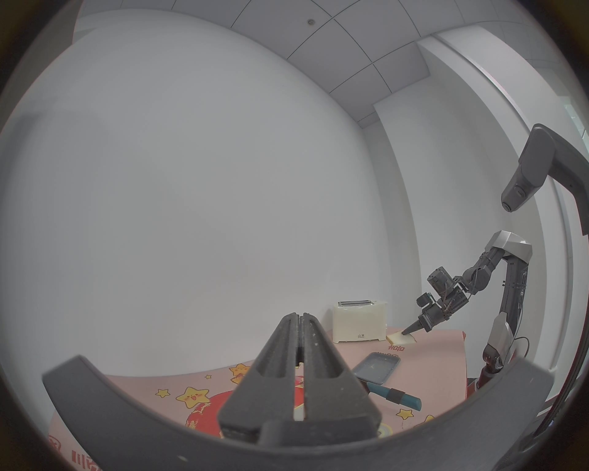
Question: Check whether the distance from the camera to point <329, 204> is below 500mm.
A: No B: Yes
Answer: A: No

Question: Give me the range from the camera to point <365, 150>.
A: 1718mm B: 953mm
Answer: A: 1718mm

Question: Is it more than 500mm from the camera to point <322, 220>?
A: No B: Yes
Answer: B: Yes

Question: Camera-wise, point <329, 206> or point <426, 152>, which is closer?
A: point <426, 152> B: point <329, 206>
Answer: B: point <329, 206>

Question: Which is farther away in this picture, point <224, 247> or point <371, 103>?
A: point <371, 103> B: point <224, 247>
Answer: A: point <371, 103>

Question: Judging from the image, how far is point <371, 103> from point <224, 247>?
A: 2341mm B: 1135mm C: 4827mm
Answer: A: 2341mm

